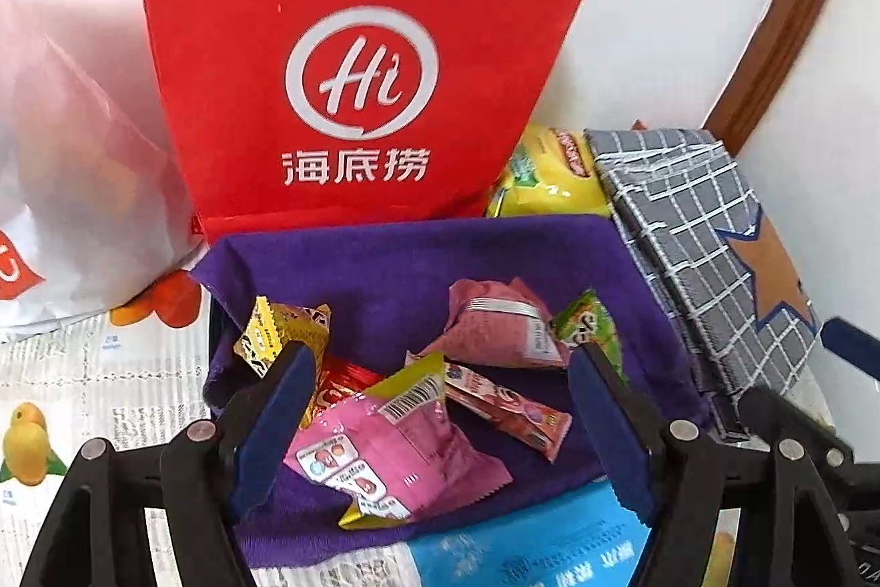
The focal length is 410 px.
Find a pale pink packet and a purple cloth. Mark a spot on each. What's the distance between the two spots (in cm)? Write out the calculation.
Pale pink packet: at (499, 323), depth ~ 25.5 cm
Purple cloth: at (383, 281), depth ~ 30.6 cm
Difference in the image plane ~ 8.3 cm
Depth difference = 30.6 - 25.5 = 5.1 cm
Total distance = sqrt(difference in the image plane**2 + depth difference**2) = sqrt(8.3**2 + 5.1**2) = 9.7 cm
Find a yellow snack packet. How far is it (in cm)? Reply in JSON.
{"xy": [550, 175], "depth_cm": 36.7}
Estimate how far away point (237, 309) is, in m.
0.242
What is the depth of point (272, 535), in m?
0.159
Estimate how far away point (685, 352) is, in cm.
27.7
